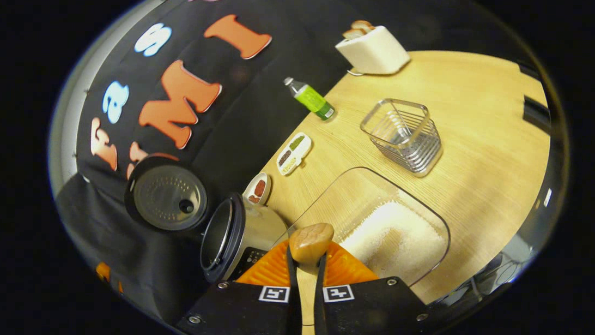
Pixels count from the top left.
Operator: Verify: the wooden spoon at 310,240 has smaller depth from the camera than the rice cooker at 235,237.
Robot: yes
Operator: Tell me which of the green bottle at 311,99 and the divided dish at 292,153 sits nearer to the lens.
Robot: the green bottle
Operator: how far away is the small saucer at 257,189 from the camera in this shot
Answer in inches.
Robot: 27.6 in
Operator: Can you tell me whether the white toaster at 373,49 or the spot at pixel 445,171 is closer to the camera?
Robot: the spot at pixel 445,171
